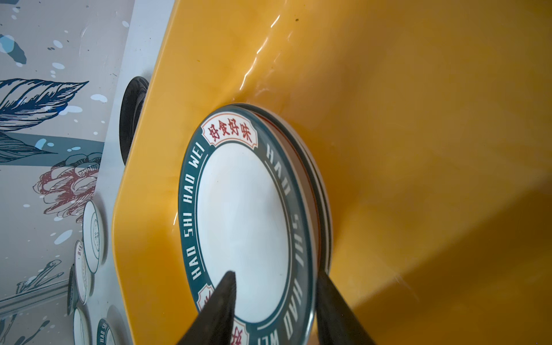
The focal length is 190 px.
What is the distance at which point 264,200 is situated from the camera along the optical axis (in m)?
0.138

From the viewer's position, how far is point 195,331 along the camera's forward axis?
61mm

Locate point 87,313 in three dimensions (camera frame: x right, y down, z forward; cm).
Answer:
(-60.3, 43.5, 62.0)

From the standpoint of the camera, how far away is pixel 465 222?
0.320ft

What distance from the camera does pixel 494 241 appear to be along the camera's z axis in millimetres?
90

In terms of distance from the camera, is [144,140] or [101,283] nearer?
[144,140]

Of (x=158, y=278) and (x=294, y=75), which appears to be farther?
(x=158, y=278)

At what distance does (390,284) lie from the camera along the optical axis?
11.7cm

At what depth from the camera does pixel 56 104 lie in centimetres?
40.4

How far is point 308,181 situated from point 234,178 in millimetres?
71

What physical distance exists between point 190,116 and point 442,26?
191 mm

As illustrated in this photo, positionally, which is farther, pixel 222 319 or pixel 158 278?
pixel 158 278

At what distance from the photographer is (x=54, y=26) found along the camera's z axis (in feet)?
1.109

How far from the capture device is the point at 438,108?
0.337 ft

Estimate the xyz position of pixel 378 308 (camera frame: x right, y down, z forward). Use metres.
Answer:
(0.065, 0.082, 0.121)

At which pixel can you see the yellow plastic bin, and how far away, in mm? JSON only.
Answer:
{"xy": [418, 149], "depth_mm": 109}

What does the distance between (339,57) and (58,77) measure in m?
0.542

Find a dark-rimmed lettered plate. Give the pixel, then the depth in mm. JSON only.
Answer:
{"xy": [244, 215], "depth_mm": 156}

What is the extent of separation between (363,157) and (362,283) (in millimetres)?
77
